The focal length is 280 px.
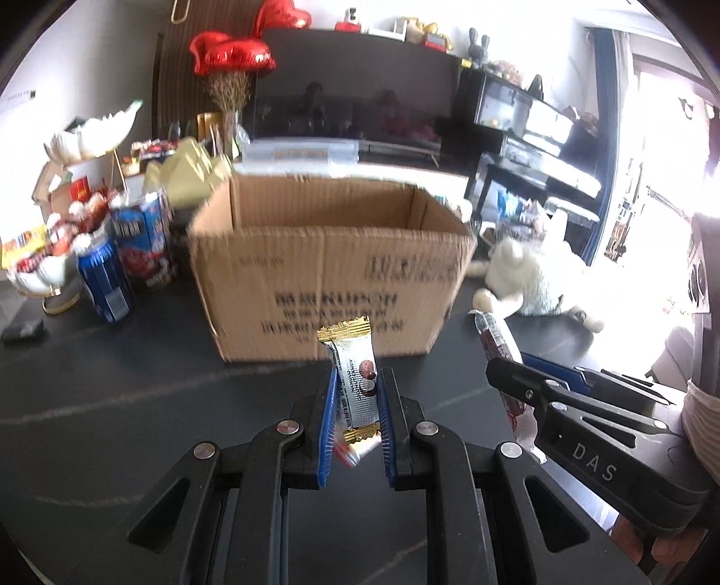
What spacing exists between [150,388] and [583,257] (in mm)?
2476

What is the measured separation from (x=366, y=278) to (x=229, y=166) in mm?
378

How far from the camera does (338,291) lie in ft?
0.735

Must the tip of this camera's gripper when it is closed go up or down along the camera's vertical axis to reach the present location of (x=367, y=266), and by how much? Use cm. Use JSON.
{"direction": "up", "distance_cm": 6.5}

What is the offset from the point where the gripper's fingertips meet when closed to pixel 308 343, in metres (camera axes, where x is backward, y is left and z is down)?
(-0.134, 0.046, 0.002)

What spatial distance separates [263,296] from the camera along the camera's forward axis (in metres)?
0.215

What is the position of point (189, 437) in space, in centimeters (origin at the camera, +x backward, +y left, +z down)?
(-19.7, 15.1, 11.9)

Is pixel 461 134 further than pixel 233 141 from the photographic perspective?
Yes

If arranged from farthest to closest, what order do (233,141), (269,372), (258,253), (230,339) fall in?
(233,141) > (269,372) > (230,339) > (258,253)

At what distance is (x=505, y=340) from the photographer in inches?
5.97

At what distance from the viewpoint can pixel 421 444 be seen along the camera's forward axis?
7.2 cm

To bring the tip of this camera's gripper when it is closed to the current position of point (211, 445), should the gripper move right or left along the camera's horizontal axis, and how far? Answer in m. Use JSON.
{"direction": "left", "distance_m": 0.042}

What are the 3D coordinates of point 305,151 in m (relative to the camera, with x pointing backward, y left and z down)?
(-0.412, 0.086, -0.261)

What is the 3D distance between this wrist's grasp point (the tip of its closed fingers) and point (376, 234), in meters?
0.108

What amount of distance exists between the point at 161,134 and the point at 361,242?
188.0 centimetres

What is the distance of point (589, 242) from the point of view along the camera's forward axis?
1.520 meters

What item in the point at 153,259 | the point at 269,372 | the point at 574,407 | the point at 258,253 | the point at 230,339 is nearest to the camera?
the point at 574,407

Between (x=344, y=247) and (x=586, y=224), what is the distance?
218.0cm

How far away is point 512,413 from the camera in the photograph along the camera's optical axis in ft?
0.442

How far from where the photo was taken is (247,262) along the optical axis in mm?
191

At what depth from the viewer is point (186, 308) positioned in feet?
1.041

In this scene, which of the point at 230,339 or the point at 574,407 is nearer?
the point at 574,407

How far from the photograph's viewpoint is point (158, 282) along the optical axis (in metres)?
0.333

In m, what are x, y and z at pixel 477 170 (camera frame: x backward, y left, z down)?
(-1.377, -0.710, -0.796)

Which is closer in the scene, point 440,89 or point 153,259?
point 153,259

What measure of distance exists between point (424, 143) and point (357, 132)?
0.437 meters

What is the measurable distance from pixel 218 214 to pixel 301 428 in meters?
0.245
